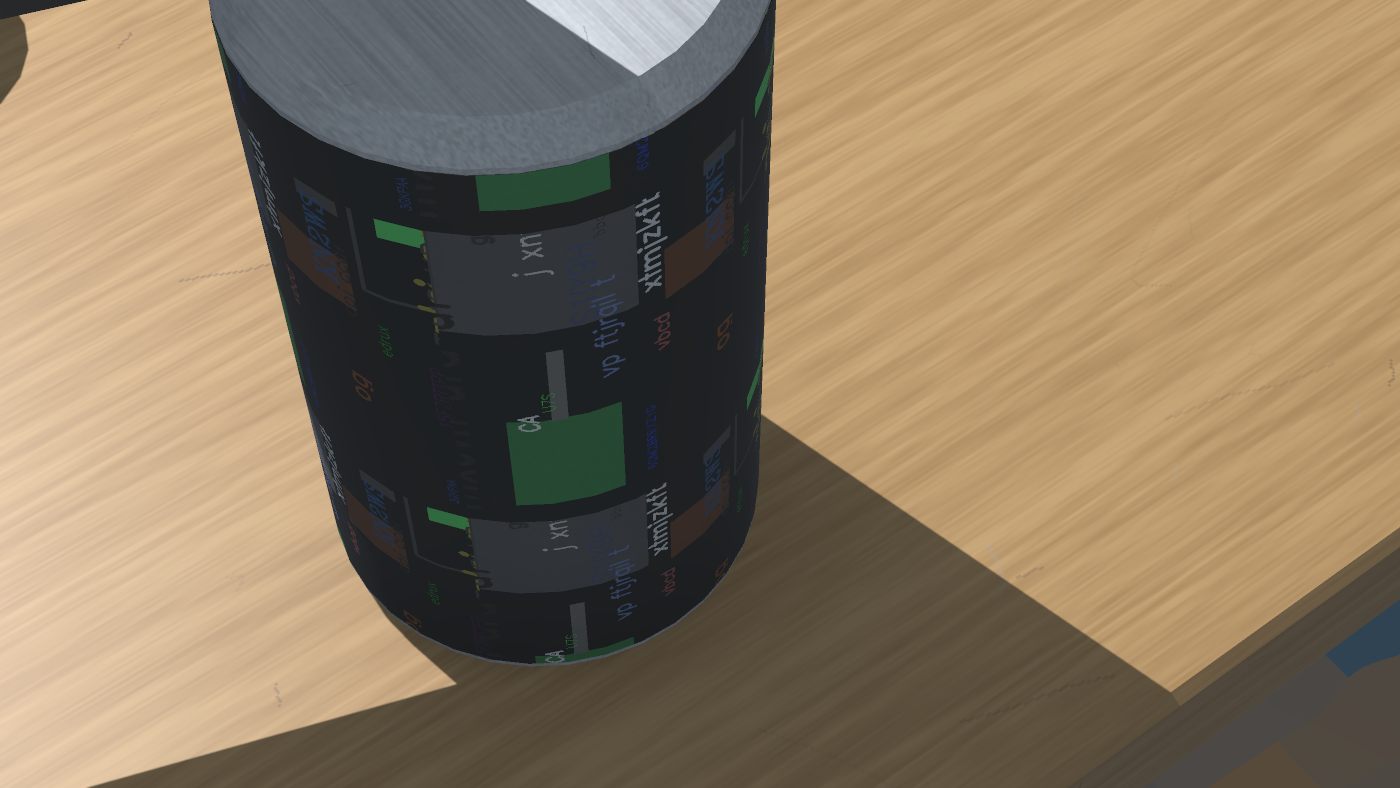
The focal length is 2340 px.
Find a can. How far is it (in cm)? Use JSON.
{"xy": [521, 297], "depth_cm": 27.2}
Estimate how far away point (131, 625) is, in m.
0.355
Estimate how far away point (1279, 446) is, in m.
0.374
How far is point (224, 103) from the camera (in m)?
0.415
